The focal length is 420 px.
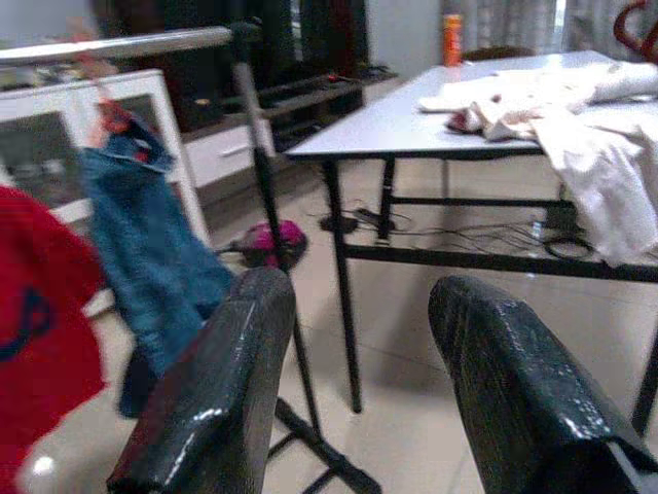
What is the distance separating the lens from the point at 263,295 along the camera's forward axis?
81 mm

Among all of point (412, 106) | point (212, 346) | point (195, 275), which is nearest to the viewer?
point (212, 346)

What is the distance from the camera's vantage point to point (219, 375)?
62 mm

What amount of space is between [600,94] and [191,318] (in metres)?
0.78

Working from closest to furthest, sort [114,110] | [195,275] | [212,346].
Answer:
[212,346], [114,110], [195,275]

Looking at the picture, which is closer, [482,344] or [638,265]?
[482,344]

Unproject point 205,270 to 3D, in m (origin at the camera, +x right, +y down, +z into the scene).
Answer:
(-0.209, 0.039, 0.668)

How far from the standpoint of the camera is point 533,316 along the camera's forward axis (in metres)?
0.07

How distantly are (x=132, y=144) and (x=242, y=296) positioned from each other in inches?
20.83

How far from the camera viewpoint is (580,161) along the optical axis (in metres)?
0.56

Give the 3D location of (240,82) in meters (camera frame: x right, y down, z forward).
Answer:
(-0.136, -0.233, 0.595)

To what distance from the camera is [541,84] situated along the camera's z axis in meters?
0.68

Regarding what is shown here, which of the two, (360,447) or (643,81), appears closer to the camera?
(643,81)

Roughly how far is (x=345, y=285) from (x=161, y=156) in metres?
0.45

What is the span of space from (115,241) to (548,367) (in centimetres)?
53.4

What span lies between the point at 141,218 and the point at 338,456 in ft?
2.13

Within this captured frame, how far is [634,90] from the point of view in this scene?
71.7cm

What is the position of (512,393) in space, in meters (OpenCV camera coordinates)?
(0.027, 0.023, 0.064)

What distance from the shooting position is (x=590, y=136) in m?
0.56

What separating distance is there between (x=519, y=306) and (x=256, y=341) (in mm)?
48

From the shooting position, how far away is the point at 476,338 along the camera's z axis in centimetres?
7.8

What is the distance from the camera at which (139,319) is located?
1.752 ft

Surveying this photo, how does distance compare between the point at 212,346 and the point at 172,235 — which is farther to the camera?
the point at 172,235
